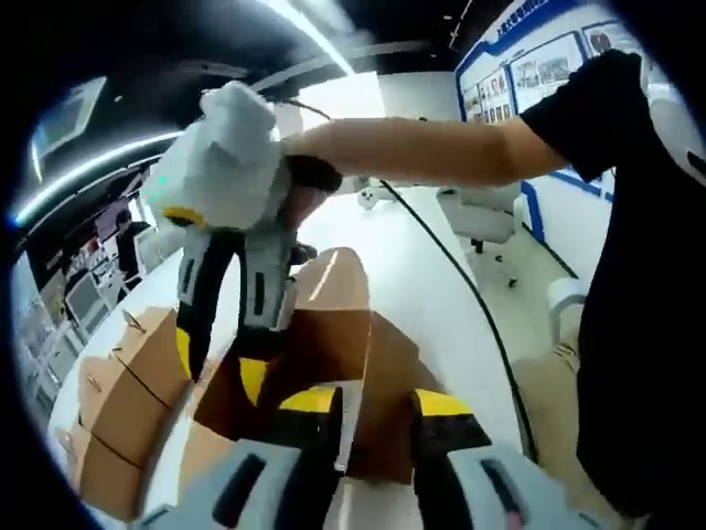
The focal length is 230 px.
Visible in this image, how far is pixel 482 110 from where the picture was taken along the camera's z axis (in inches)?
85.91

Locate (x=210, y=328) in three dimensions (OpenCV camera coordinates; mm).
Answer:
(-127, 35, 150)

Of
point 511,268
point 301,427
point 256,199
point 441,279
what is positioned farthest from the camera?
point 511,268

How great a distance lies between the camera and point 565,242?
4.194ft

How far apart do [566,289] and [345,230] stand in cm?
49.8

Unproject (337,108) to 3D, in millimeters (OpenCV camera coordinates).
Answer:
(-604, -3115, 3242)

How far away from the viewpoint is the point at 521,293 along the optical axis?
1.27 meters

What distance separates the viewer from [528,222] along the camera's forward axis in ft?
6.09

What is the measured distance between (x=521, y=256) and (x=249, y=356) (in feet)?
6.57

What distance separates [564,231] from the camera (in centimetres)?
127.2

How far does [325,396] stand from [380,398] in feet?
0.09

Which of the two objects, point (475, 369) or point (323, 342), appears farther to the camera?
point (475, 369)

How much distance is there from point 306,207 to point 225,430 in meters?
0.16

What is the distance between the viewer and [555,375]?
245mm

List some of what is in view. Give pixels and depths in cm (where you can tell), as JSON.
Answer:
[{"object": "black cable", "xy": [469, 282]}, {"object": "open brown paper box", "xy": [330, 332], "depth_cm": 15.9}]

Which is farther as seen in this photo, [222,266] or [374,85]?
[374,85]

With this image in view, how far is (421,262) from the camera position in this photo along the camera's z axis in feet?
1.17

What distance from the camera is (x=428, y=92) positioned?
2.87 meters
